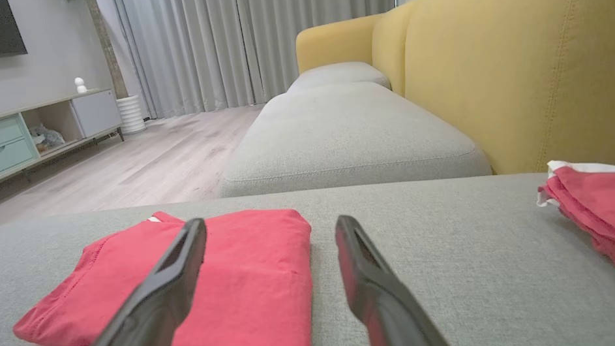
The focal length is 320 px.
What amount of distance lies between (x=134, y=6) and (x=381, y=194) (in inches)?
160.92

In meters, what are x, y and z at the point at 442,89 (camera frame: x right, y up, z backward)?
(0.382, 0.235, -0.992)

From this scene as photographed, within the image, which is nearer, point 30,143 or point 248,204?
point 248,204

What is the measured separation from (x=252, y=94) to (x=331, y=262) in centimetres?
363.3

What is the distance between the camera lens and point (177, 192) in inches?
59.20

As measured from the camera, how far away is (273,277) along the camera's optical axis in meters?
0.226

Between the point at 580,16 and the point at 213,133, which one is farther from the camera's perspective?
the point at 213,133

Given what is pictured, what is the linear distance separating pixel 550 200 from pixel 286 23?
3.525 m

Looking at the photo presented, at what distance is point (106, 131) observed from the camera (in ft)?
8.759

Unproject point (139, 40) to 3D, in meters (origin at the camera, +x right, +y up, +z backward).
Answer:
(-1.908, 1.514, -3.575)

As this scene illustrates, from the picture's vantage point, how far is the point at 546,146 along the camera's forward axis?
56.0cm

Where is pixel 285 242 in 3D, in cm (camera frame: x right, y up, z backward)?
(-1.8, -5.7, -26.2)

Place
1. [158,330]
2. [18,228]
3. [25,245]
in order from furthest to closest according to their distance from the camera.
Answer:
1. [18,228]
2. [25,245]
3. [158,330]

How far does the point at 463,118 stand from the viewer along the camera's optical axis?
2.732 feet

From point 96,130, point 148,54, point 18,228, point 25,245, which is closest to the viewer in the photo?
point 25,245

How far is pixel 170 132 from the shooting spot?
2935mm

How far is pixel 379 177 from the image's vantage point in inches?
24.68

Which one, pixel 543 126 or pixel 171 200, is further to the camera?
pixel 171 200

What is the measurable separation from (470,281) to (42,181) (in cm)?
266.5

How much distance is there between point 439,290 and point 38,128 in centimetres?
292.2

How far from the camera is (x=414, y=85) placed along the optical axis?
4.453ft

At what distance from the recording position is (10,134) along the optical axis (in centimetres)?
179.5

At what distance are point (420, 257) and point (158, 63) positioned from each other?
406.2 cm
